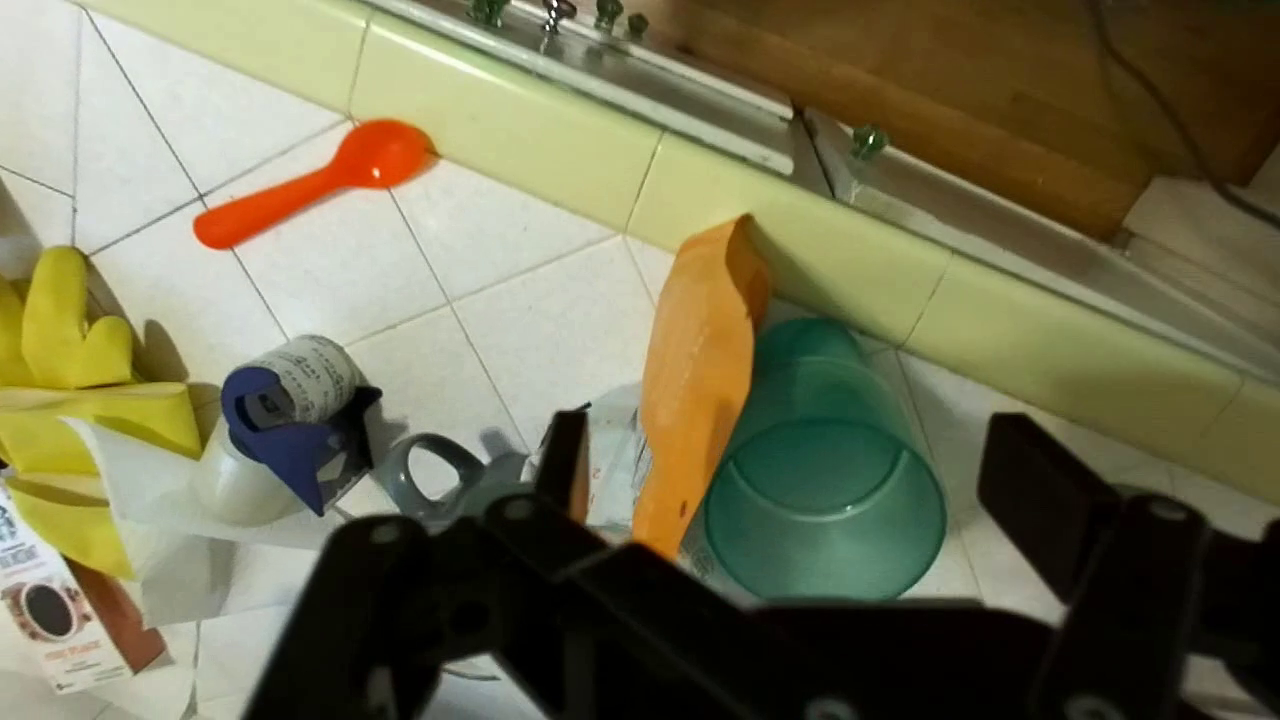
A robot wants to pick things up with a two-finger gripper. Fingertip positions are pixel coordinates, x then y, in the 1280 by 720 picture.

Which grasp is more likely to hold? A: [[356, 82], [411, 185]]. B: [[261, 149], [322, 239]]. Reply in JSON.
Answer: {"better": "B", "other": "off_balance"}

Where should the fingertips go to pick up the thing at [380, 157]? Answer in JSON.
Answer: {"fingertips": [[290, 155], [327, 218]]}

